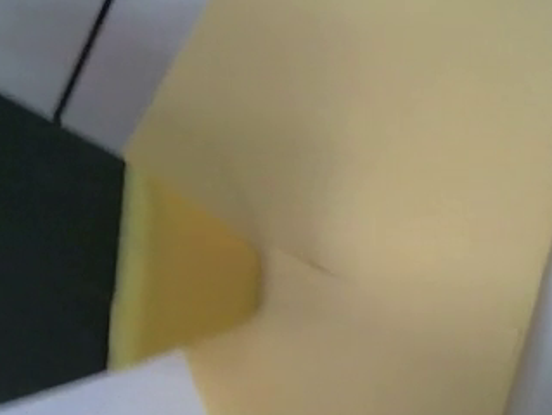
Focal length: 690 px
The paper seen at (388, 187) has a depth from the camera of 16 centimetres.
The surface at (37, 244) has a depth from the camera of 11 centimetres.
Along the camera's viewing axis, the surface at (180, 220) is 12 centimetres out.
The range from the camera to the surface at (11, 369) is 10 centimetres.
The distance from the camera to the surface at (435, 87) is 16 centimetres.
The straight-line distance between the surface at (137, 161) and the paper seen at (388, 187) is 7 centimetres.
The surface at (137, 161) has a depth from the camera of 19 centimetres.
